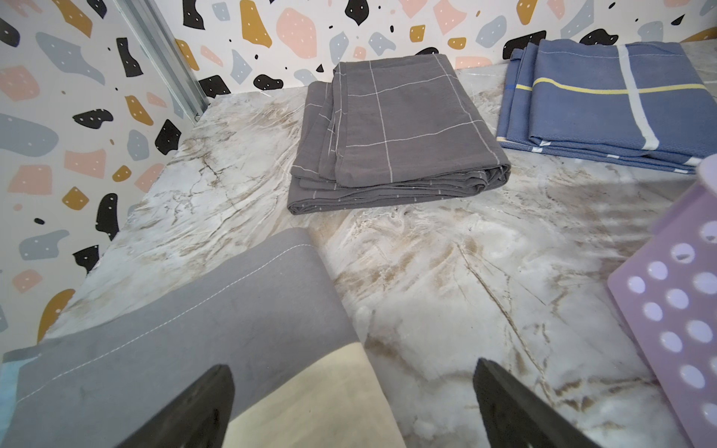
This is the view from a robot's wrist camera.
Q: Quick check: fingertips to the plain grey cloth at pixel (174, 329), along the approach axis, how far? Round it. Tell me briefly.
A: 7 centimeters from the fingertips.
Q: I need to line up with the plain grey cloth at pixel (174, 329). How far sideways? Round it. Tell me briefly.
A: Roughly 13 centimeters to the left.
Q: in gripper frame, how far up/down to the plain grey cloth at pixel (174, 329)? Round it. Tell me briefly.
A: Move 6 centimeters down.
